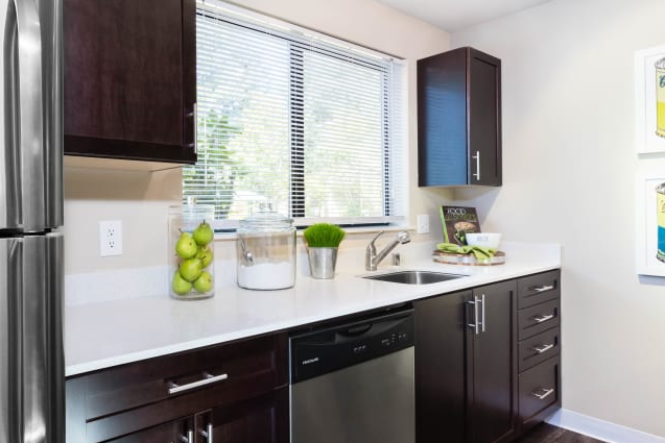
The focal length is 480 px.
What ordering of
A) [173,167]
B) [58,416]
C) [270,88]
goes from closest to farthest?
[58,416]
[173,167]
[270,88]

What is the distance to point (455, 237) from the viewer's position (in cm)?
311

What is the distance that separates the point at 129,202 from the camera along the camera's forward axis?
173 cm

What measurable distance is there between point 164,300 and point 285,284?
1.67 ft

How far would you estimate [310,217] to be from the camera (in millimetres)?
2487

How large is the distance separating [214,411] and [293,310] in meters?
0.42

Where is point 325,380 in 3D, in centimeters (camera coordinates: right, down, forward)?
(-3, 50, 152)

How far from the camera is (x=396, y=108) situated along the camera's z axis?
3.02 meters

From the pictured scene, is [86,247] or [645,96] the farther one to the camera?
[645,96]

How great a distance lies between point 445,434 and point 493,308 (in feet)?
2.05

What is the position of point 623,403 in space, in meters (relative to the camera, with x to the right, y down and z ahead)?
(1.49, 0.95, 2.75)

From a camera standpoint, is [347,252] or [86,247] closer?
[86,247]

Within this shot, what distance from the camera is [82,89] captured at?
4.01 feet

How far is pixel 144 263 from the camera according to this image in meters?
1.76

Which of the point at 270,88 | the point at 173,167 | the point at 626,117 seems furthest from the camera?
the point at 626,117

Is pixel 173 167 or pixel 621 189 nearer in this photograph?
pixel 173 167

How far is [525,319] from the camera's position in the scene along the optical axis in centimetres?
262

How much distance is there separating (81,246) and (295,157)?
1160mm

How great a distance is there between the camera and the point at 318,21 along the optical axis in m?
2.44

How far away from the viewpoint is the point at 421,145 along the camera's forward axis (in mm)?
3091

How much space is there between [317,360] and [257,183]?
999 millimetres

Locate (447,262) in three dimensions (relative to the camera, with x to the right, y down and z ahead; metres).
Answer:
(0.64, 0.23, 2.91)

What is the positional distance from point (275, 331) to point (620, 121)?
7.47 feet
